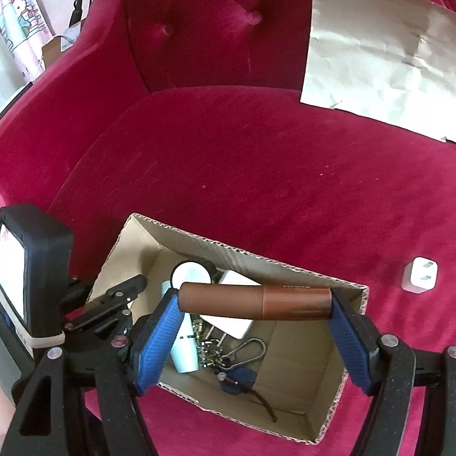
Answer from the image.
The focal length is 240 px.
Please determine how far apart the open cardboard box @ column 299, row 400 and the carabiner @ column 238, row 356 are. Give it in inches.
2.7 inches.
Which is nearer to the camera, would you say: the white block or the brown cylinder?
The brown cylinder.
Tell me the width of the brown cylinder in the real world. Give it in inches.
0.6 inches.
